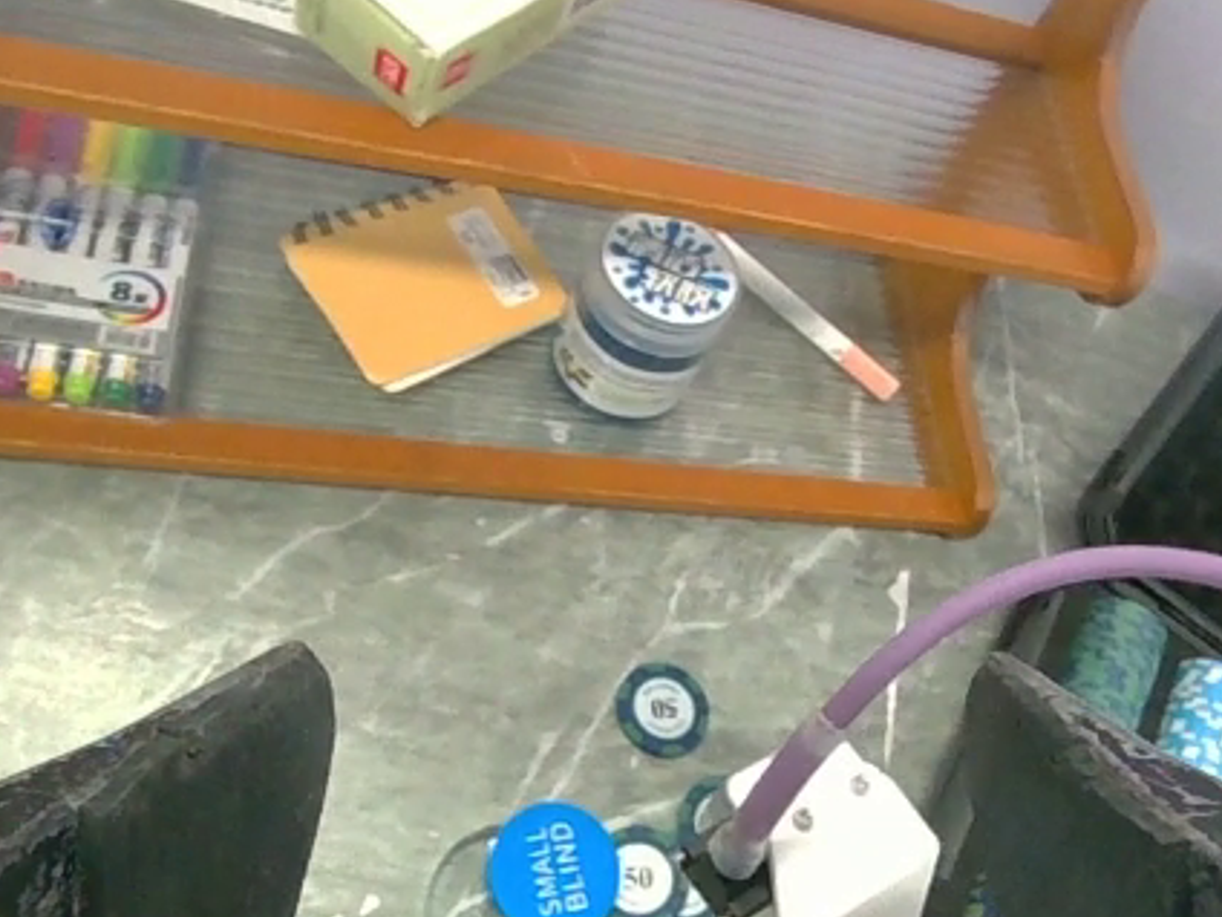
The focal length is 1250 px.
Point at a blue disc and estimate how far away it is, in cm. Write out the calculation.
Location: (551, 855)
Edge pixels: (488, 873), (618, 873)
Span in the image = 618 - 488 = 130 px
True span ~ 4.8 cm
Distance from the camera = focal length * true span / span in the image = 1250 * 4.8 / 130 = 46.2 cm
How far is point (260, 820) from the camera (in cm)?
12.3
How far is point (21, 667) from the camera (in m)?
0.43
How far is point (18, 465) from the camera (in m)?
0.47
